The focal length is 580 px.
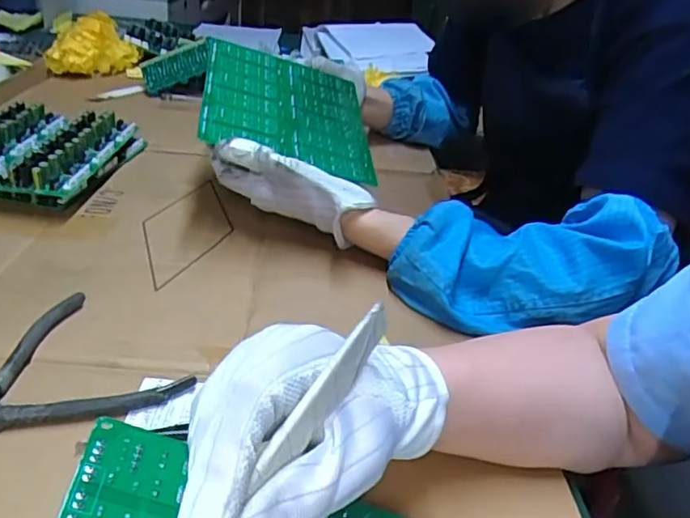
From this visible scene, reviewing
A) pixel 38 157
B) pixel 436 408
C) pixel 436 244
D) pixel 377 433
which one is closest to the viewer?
pixel 377 433

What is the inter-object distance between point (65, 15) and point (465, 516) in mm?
1340

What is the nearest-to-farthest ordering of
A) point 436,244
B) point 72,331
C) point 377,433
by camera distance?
1. point 377,433
2. point 72,331
3. point 436,244

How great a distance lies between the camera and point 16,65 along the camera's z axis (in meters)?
0.840

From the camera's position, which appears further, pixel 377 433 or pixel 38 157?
pixel 38 157

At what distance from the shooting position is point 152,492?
229mm

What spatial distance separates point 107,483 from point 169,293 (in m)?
0.251

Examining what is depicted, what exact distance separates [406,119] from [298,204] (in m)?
0.361

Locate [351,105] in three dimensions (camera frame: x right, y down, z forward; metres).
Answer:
(0.007, -0.174, 0.660)

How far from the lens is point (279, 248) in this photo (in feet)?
1.764

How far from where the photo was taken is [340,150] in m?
0.582

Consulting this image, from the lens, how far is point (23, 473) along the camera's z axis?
30.4cm

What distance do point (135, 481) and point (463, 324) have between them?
292mm

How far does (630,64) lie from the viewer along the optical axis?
1.643 feet

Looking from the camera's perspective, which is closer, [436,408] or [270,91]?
[436,408]

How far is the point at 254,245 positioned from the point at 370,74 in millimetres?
632

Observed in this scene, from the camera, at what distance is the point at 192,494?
0.182 metres

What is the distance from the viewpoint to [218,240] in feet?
1.778

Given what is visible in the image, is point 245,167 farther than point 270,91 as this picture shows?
No

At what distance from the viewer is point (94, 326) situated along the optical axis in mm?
413

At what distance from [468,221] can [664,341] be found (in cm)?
18.9

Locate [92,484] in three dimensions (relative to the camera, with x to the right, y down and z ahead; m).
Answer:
(-0.097, 0.086, 0.218)

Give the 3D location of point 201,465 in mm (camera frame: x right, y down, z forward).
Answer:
(-46, 67, 186)
